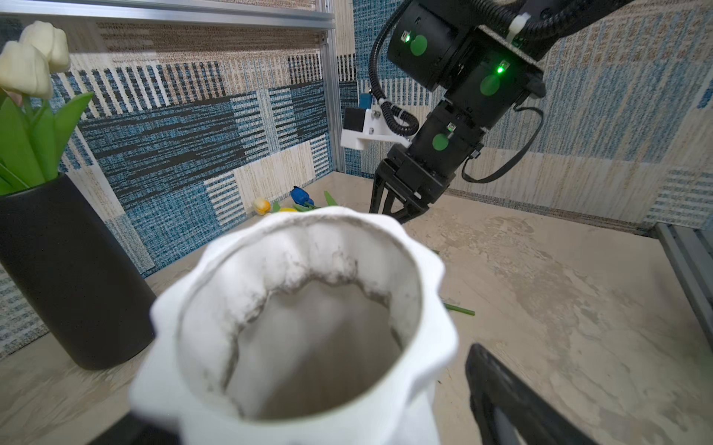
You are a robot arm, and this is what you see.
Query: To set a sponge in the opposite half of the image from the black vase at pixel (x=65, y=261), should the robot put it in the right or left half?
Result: right
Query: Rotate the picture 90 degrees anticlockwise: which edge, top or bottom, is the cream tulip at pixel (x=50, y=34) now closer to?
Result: bottom
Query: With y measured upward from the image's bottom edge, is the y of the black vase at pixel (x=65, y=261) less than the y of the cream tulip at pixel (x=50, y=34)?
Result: yes
